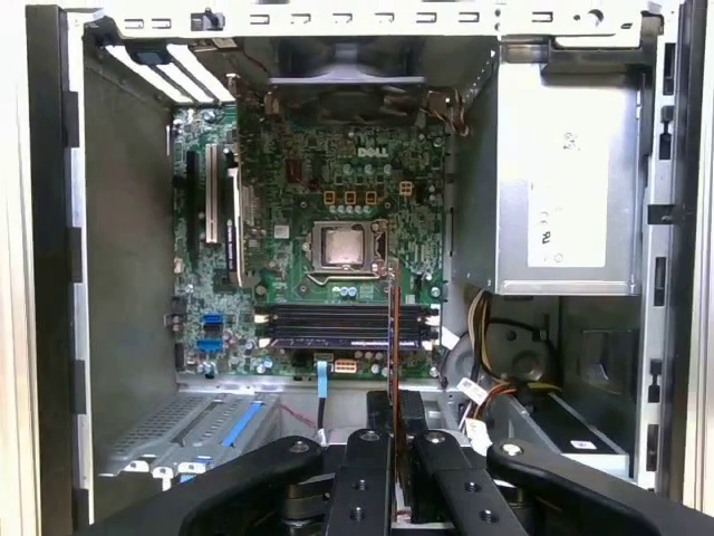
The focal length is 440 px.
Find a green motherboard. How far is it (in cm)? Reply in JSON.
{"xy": [340, 207], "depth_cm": 38.5}
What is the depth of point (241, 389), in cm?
41.5
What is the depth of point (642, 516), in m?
0.079
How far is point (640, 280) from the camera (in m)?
0.242
